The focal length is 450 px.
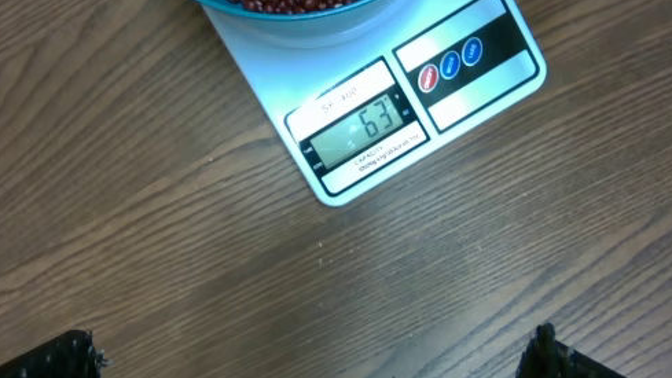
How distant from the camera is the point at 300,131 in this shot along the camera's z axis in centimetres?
26.0

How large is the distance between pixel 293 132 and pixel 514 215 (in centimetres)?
14.4

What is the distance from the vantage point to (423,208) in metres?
0.278

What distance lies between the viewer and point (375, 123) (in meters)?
0.261

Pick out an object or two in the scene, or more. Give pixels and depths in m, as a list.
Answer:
- scale (477, 102): 0.261 m

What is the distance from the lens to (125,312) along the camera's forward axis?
28.3 centimetres

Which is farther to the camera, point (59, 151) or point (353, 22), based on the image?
point (59, 151)

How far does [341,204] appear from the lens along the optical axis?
0.870 ft

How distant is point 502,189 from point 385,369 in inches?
5.26

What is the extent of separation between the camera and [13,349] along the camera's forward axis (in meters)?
0.284

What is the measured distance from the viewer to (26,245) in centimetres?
28.3

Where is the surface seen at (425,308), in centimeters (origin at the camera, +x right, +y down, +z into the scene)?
(5.5, 7.5, 27.9)

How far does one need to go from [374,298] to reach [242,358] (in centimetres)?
9.3

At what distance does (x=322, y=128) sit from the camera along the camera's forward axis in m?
0.260

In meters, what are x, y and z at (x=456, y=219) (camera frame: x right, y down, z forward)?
(0.074, 0.019, 0.278)

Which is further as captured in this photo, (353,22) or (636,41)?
(636,41)

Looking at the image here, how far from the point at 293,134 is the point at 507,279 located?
0.158 meters
